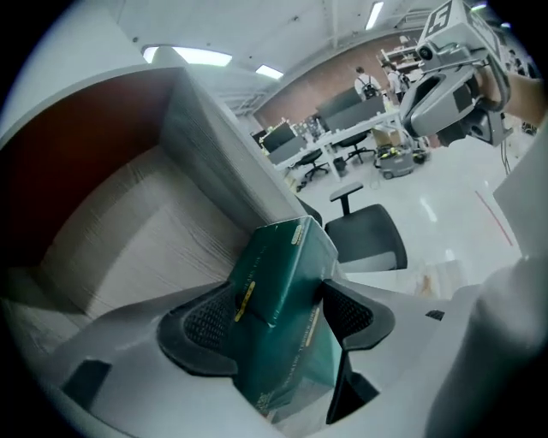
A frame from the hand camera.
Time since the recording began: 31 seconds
[request] Is it the spot at pixel column 239, row 151 or the spot at column 287, row 257 that's farther from the camera?
[reply] The spot at pixel column 239, row 151.
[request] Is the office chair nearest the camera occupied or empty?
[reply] Empty
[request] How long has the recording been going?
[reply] The recording has been going for 31 seconds.
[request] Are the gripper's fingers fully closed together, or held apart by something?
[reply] The gripper is partly open, with its fingers held apart around a box.
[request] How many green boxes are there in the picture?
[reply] One
